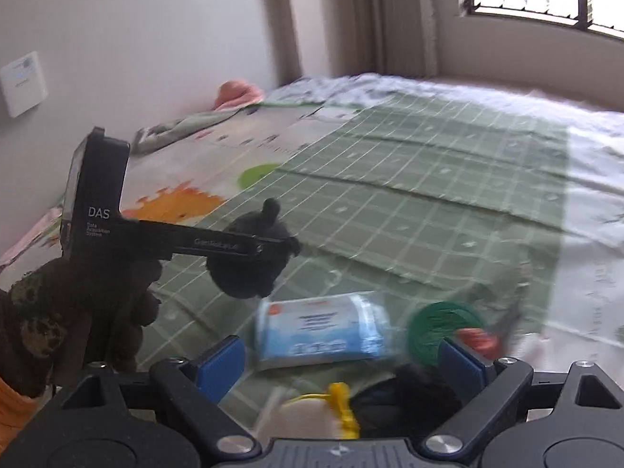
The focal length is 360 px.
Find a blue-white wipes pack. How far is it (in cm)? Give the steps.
Location: (339, 327)
Endpoints: (255, 334), (388, 323)
Size in pixels = √((388 − 255)² + (334 − 323)²) = 133 px
Real size ≈ 13.9 cm
Depth = focal length × real size ÷ size in pixels = 360 × 13.9 ÷ 133 = 37.6 cm
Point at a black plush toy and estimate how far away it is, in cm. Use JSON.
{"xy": [241, 280], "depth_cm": 29.8}
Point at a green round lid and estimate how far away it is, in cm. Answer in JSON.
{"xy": [436, 321], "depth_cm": 27.2}
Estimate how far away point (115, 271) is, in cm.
21.4
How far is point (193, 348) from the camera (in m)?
0.357
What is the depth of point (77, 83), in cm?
76.7
